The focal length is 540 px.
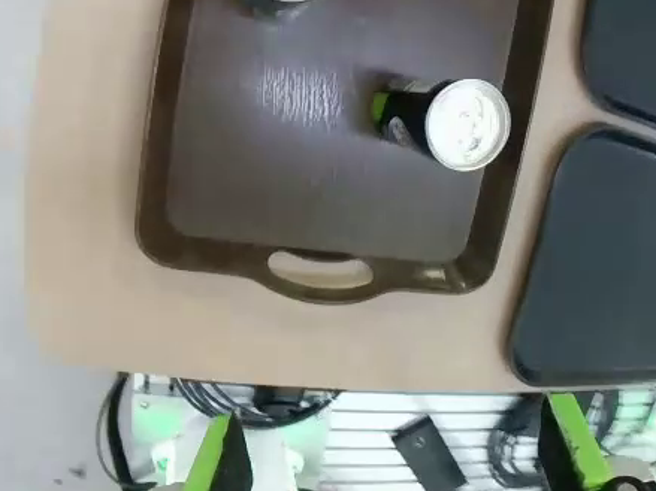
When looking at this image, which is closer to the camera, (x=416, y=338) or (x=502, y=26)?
(x=502, y=26)

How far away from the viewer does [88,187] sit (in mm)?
375

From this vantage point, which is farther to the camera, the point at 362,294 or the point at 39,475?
the point at 39,475

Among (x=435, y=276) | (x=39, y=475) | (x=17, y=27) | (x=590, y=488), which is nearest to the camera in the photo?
(x=590, y=488)

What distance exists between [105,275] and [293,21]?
238 millimetres

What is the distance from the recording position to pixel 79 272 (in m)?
0.395

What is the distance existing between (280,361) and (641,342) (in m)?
0.399

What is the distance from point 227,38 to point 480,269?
0.888 ft

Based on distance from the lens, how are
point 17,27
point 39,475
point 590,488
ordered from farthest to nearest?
1. point 39,475
2. point 17,27
3. point 590,488

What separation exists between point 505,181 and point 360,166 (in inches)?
4.72

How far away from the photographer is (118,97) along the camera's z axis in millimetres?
360

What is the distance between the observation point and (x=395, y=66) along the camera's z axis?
388mm

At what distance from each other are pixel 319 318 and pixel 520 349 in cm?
20.3

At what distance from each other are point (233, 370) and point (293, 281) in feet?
0.317

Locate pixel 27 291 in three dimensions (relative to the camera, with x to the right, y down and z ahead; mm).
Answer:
(-243, 36, 392)

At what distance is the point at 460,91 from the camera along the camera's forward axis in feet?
0.927

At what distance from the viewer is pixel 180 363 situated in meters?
0.434

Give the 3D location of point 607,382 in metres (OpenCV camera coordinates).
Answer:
(0.306, 0.151, 0.527)

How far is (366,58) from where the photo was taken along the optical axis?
1.255 feet

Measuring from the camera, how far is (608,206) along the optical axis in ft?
1.526

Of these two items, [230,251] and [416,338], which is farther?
[416,338]

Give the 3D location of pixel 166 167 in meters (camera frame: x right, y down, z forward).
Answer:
(-0.117, -0.056, 0.377)

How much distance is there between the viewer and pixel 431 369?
48.1cm
